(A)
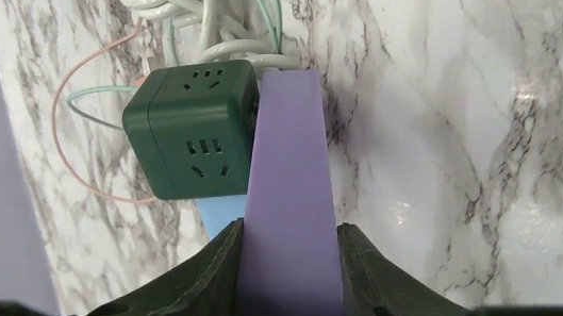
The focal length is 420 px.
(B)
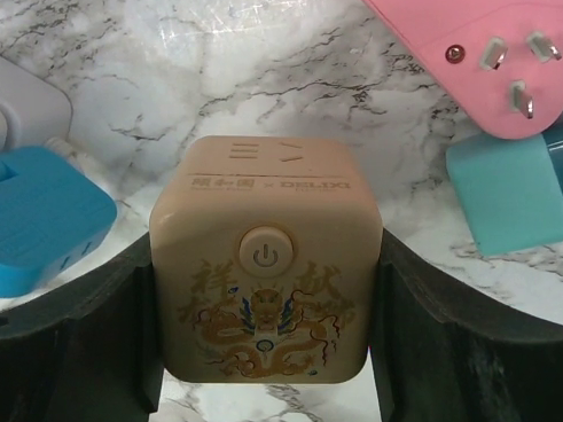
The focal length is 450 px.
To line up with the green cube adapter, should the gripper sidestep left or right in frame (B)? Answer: right
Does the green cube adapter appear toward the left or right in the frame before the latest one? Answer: left
